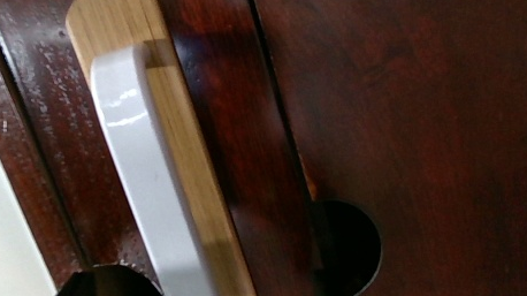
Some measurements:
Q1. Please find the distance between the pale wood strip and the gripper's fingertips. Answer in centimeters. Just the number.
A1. 2.5

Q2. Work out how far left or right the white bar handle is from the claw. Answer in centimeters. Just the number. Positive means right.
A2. -0.7

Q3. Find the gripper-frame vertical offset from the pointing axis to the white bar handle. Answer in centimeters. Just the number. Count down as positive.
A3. -2.9

